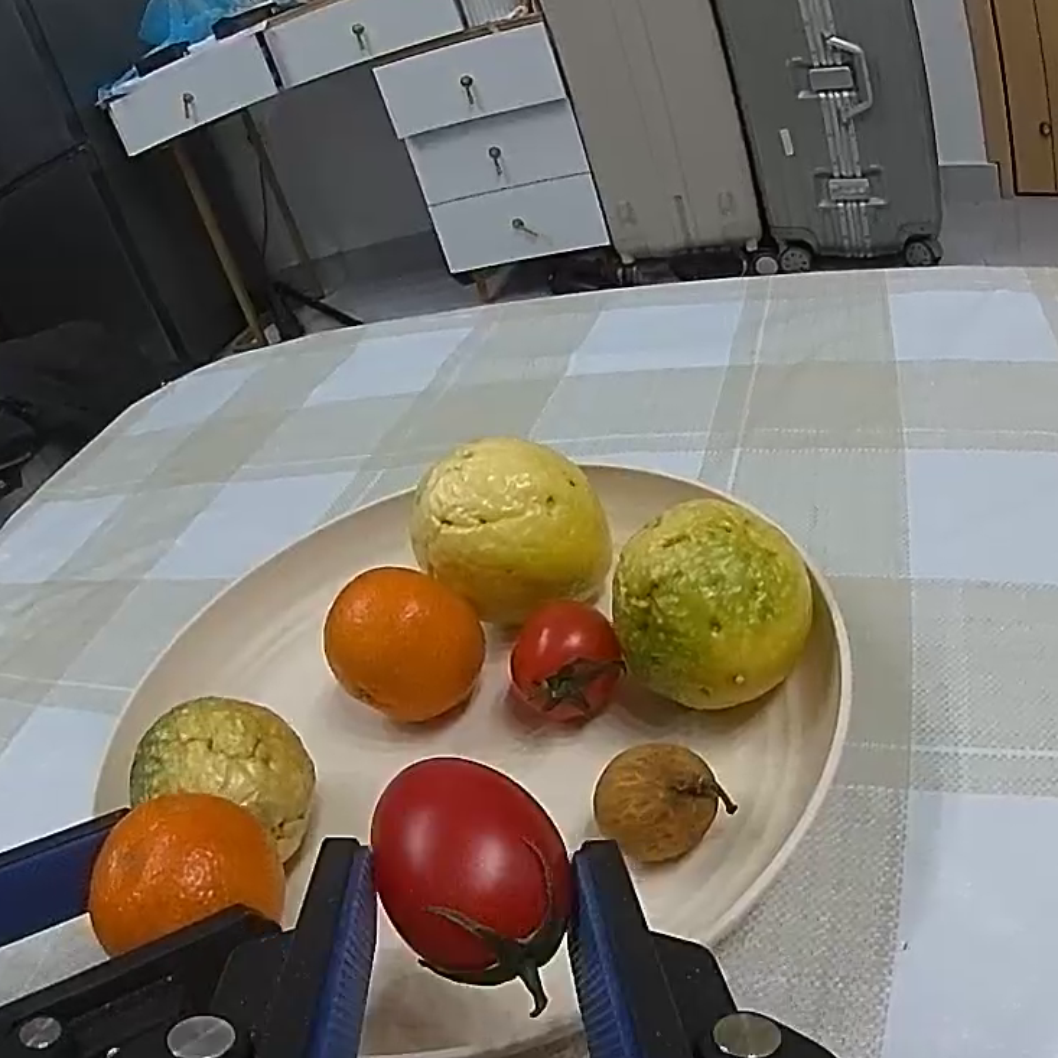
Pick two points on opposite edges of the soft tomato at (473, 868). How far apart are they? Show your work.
Physical size ≈ 2.8 cm
Opposite edges: (434, 971), (509, 779)
Size in pixels = √((509 - 434)² + (971 - 779)²) = 206 px
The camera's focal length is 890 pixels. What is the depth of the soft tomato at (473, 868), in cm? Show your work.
Distance from the camera = focal length × physical size / size in pixels = 890 × 2.8 / 206 = 12.1 cm
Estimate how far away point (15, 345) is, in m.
0.86
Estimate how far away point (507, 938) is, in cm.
10.9
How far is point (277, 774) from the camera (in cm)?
19.6
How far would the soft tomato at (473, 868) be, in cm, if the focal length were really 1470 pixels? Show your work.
Distance from the camera = focal length × physical size / size in pixels = 1470 × 2.8 / 206 = 20.0 cm
